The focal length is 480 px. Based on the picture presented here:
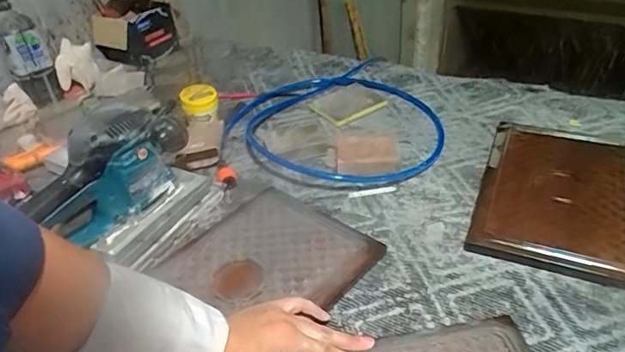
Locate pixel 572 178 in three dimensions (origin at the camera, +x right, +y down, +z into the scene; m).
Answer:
(0.382, 0.004, 0.707)

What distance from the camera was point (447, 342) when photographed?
494 mm

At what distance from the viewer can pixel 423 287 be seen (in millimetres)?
578

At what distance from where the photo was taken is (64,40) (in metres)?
1.112

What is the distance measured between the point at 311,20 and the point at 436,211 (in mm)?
1709

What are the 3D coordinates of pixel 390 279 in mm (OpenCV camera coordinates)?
(97, 128, 593)

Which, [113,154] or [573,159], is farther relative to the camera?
[573,159]

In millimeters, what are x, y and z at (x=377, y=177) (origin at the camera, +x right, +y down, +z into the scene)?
(100, 3, 736)

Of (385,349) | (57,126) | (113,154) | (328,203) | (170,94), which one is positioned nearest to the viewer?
(385,349)

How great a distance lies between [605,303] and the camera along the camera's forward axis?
1.782ft

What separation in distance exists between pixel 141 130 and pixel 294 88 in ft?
1.646

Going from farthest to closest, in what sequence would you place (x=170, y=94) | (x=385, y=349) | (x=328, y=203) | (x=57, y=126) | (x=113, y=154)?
(x=170, y=94) → (x=57, y=126) → (x=328, y=203) → (x=113, y=154) → (x=385, y=349)

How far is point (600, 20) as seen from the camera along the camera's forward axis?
2010mm

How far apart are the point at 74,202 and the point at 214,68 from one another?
66.5 centimetres

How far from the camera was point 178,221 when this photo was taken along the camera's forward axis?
69.2 cm

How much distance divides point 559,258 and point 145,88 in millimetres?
874

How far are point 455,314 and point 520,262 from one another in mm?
122

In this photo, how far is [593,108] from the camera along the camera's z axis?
0.869 metres

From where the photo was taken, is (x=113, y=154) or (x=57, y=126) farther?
(x=57, y=126)

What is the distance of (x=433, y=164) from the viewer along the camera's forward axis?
0.776 metres

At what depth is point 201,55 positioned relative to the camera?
1224 mm

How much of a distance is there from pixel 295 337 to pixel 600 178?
50.9 cm

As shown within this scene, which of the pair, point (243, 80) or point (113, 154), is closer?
point (113, 154)
